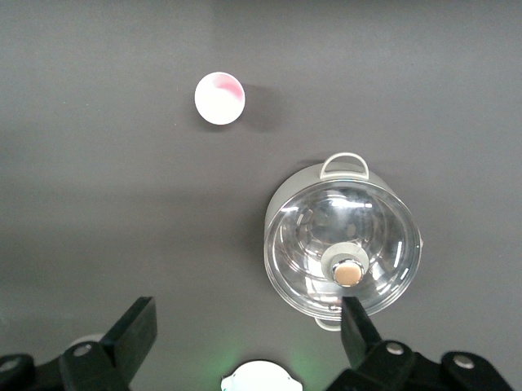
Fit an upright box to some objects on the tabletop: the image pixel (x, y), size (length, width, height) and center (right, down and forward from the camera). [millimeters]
1. white round cup: [219, 97]; [78, 73, 67]; [-63, -162, 527] mm

